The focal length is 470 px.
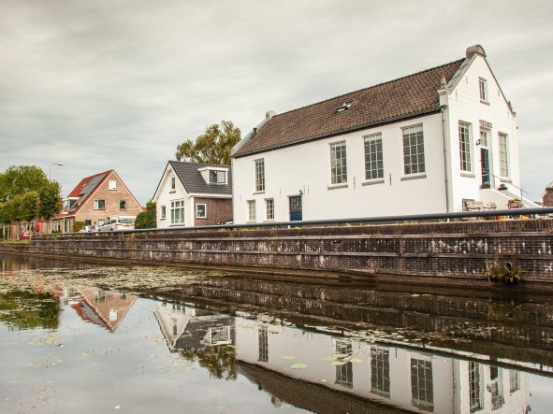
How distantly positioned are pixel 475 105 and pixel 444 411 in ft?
66.6

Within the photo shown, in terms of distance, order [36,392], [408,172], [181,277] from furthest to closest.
[408,172] > [181,277] > [36,392]

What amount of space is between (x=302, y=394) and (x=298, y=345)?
6.28ft

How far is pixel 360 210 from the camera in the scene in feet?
75.7

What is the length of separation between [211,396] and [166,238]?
71.2 feet

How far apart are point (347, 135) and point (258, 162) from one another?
268 inches

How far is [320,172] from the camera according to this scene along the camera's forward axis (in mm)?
25013

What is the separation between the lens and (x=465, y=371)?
533 centimetres

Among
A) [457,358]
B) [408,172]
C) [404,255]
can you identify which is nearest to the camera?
[457,358]

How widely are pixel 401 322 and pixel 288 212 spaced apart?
734 inches

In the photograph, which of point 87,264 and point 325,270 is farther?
point 87,264

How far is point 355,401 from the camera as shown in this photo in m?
4.46

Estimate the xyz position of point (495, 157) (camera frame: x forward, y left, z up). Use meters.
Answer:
(22.79, -9.91, 2.26)

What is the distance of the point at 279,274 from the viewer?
1785 centimetres

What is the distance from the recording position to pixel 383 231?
1498cm

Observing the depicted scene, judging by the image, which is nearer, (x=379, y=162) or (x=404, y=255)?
(x=404, y=255)

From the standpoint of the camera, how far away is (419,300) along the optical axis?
35.5ft

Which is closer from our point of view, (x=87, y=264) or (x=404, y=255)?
(x=404, y=255)

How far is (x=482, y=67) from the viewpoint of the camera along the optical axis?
75.4 ft

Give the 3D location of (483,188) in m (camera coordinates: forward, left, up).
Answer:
(21.55, -8.88, 0.80)

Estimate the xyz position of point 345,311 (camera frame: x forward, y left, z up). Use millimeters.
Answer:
(9288, -1316, -2036)

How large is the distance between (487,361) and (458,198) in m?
15.5

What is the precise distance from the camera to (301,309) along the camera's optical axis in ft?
31.5
